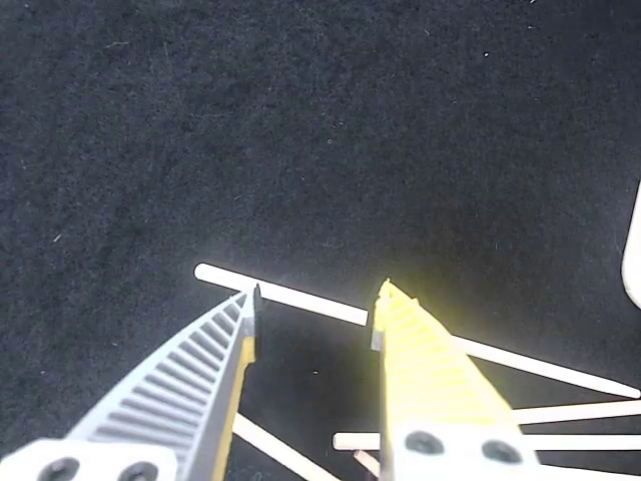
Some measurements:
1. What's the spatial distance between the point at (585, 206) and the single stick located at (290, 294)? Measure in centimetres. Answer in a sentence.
The actual distance between the point at (585, 206) and the single stick located at (290, 294) is close to 13.7 cm.
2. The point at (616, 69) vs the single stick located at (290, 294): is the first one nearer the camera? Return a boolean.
false
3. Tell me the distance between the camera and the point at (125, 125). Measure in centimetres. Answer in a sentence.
The z-distance from the camera to the point at (125, 125) is 16.4 cm.
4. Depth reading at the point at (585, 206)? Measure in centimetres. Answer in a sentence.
The point at (585, 206) lies at roughly 20.1 cm from the camera.
